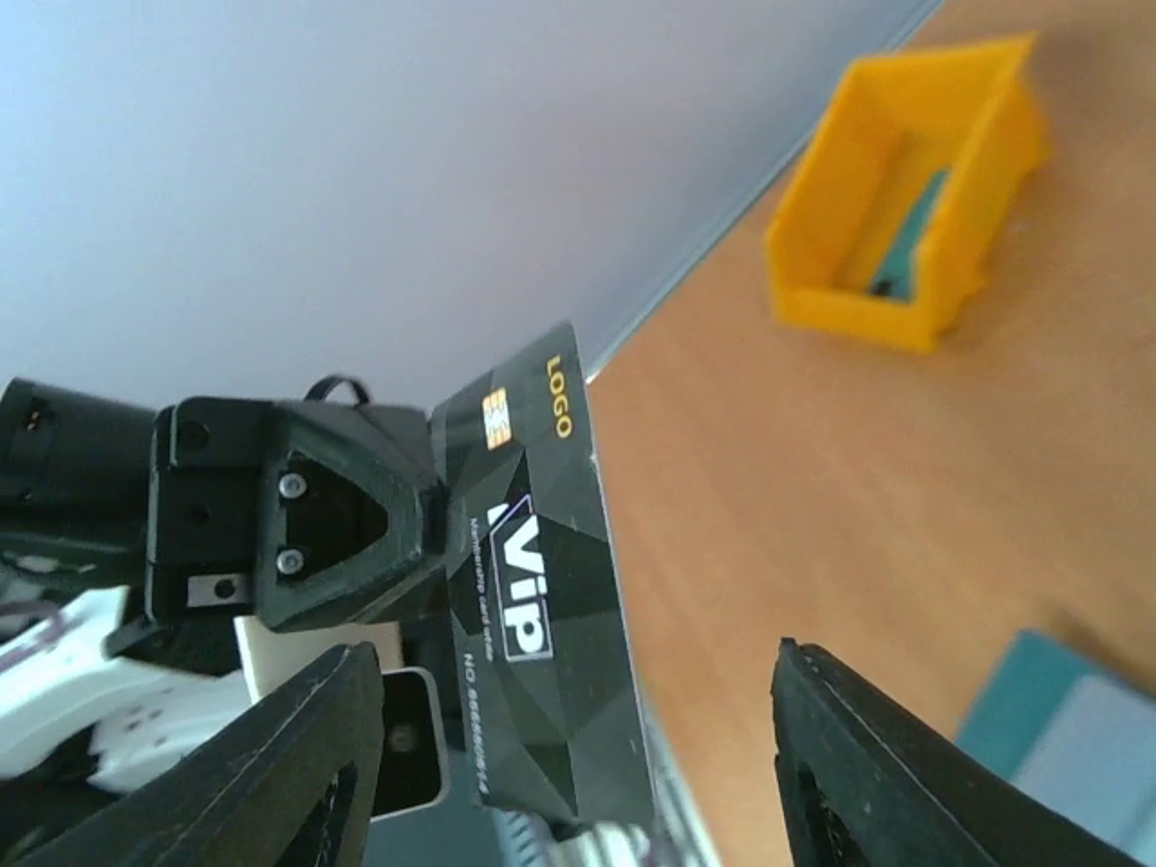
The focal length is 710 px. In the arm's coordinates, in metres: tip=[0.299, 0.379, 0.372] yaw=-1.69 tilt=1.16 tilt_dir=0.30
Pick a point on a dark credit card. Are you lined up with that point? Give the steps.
Dark credit card: at (555, 741)
Where the gripper would land if lowered vertically: (1106, 801)
Error right in the image ≈ -0.029 m
Error up in the image ≈ -0.002 m
Image right, in the arm's axes = (cos(yaw), sin(yaw)) = (cos(-1.69), sin(-1.69)) = (-0.119, -0.993)
Image up, in the arm's axes = (-sin(yaw), cos(yaw)) = (0.993, -0.119)
Move = error right × image right + error up × image up = -0.029 × (-0.119, -0.993) + (-0.002) × (0.993, -0.119) = (0.001, 0.029) m
New position = tip + move = (0.299, 0.379) + (0.001, 0.029) = (0.300, 0.408) m
Length of the move = √(0.001² + 0.029²) = 0.029 m
Lined up (within 0.02 m)? 0.029 ≥ 0.02, so no
